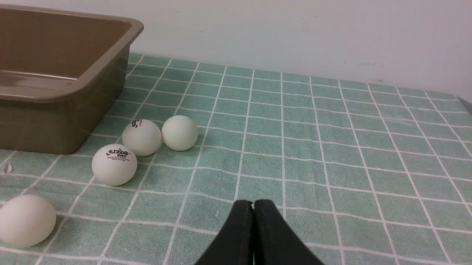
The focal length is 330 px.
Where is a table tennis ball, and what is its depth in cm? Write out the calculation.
Position in the image: (22, 221)
Edge pixels: (28, 194), (28, 247)
Size in pixels = 247 − 194 = 53 px
True size ≈ 4.1 cm
Depth = focal length × true size ÷ size in pixels = 330 × 4.1 ÷ 53 = 25.5 cm
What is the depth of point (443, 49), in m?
0.545
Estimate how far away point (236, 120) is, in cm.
45.3
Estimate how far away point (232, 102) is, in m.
0.489
